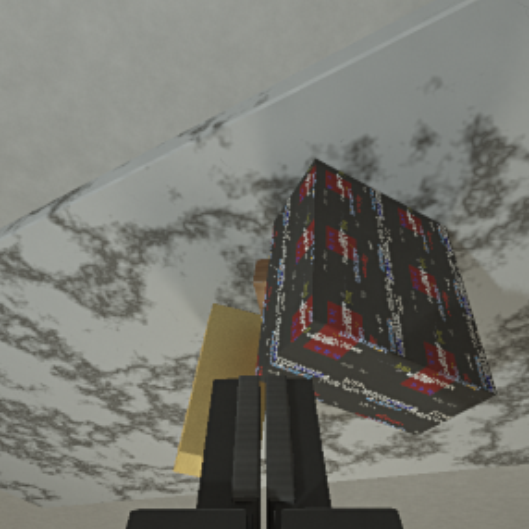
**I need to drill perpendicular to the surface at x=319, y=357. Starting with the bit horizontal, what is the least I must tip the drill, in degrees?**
90°

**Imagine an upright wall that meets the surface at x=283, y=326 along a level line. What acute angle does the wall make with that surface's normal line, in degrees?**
90°

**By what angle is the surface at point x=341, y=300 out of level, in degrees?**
90°

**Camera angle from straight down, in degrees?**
43°

